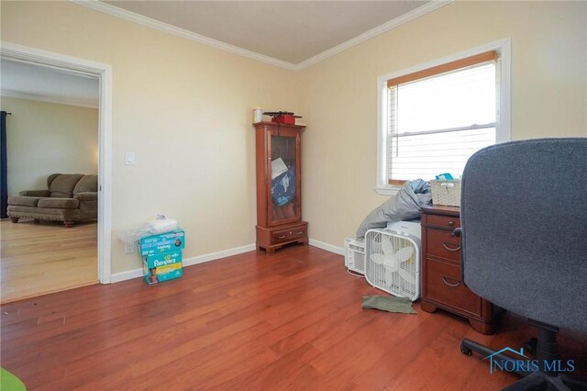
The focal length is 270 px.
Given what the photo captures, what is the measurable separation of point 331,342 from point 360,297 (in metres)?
0.65

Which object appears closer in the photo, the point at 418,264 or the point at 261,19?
the point at 418,264

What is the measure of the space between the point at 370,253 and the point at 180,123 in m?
2.30

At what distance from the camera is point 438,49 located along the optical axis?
2398 mm

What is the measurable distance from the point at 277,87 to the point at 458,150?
2342 mm

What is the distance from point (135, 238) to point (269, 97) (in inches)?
89.9

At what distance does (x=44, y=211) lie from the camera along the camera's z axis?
498 centimetres

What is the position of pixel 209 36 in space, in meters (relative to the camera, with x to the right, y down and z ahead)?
(-0.91, -1.72, 2.97)

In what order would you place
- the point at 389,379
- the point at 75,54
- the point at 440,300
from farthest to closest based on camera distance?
the point at 75,54
the point at 440,300
the point at 389,379

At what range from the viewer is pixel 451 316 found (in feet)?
6.21

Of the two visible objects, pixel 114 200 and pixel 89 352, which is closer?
pixel 89 352

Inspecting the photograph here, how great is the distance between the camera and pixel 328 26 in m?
2.77

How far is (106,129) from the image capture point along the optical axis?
96.6 inches

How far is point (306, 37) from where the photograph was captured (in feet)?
9.79

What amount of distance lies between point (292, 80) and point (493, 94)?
245 centimetres

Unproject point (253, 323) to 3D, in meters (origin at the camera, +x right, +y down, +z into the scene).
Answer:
(-0.27, 0.85, 1.83)

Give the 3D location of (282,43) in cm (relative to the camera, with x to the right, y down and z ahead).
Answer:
(-12, -173, 313)

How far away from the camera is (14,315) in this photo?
6.34 ft

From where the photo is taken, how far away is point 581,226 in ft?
2.75

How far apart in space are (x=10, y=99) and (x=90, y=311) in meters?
6.21

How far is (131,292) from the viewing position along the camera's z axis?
7.64 feet

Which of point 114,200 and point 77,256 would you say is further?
point 77,256

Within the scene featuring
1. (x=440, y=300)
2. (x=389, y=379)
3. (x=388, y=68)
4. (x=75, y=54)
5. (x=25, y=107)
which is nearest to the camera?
(x=389, y=379)
